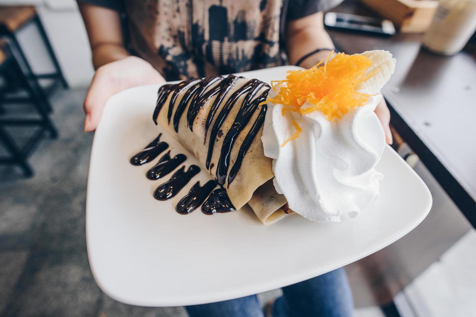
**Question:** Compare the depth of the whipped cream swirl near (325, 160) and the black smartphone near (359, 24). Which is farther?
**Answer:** The black smartphone.

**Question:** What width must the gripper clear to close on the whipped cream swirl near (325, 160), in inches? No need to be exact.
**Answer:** Approximately 4in.

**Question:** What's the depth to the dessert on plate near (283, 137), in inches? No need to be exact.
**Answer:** Approximately 10in.

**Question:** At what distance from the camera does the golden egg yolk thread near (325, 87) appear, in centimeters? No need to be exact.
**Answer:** Approximately 23cm.

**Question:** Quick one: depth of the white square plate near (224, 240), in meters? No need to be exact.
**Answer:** Approximately 0.25m.

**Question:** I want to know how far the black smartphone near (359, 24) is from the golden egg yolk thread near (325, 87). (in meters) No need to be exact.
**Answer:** Approximately 0.34m.

